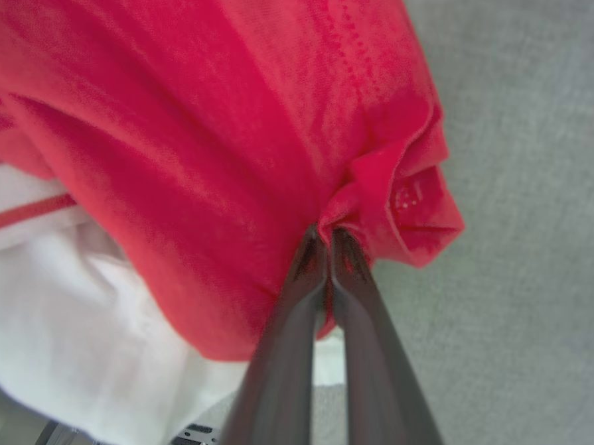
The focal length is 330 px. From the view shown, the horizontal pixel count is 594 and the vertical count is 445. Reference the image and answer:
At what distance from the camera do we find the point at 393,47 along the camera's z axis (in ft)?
0.271

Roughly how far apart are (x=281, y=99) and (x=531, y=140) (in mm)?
74

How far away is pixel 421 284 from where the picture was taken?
4.33 inches

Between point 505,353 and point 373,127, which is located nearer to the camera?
point 373,127

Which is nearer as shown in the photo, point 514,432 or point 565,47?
point 565,47

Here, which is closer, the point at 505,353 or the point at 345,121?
the point at 345,121

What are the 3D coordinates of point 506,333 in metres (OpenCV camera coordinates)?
(0.078, 0.041, 0.114)

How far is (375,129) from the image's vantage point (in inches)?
3.65

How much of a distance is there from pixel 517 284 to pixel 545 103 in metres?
0.059

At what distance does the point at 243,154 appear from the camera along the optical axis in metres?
0.099

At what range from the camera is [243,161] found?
3.93 inches

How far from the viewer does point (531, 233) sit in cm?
9.8

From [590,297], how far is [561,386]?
1.80 inches

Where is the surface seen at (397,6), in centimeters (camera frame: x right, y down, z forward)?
(2.5, -5.5, 7.8)

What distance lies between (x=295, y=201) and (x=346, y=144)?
0.024 meters

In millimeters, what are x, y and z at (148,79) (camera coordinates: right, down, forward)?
(-42, -41, 95)

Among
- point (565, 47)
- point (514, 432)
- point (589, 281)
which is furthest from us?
point (514, 432)

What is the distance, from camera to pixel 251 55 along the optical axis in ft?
0.295

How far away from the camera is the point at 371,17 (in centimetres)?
8.1

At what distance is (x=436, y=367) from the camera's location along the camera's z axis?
0.125 meters

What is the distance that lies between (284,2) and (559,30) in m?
0.073

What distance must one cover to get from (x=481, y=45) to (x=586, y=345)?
0.117 metres

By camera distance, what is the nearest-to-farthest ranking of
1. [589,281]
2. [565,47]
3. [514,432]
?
[565,47] < [589,281] < [514,432]
